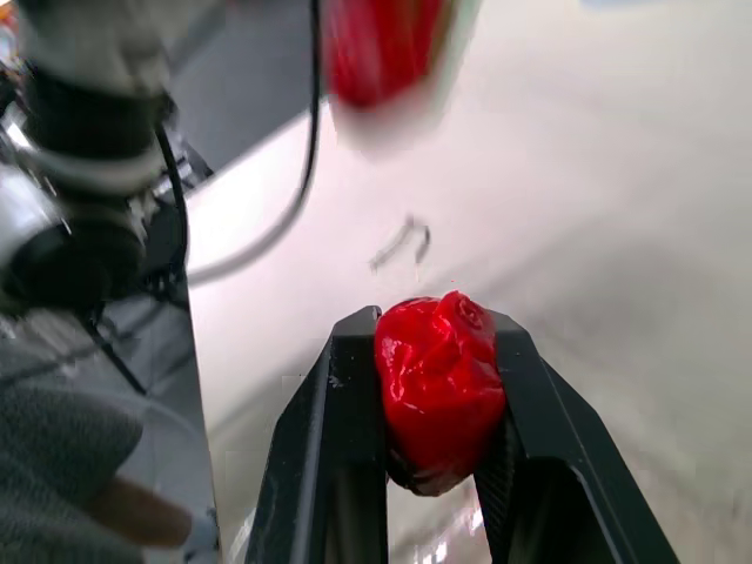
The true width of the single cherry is 1.7 cm.
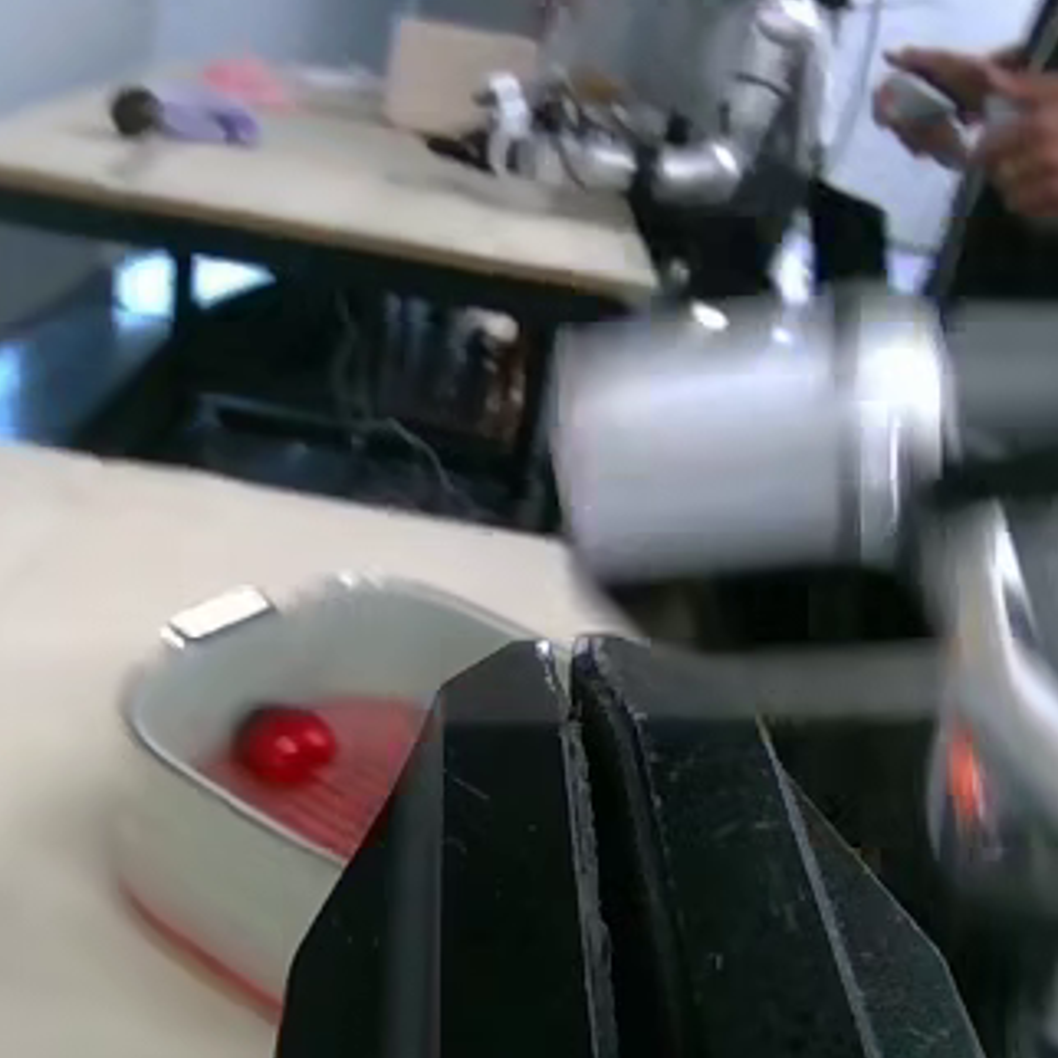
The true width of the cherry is 3.4 cm.
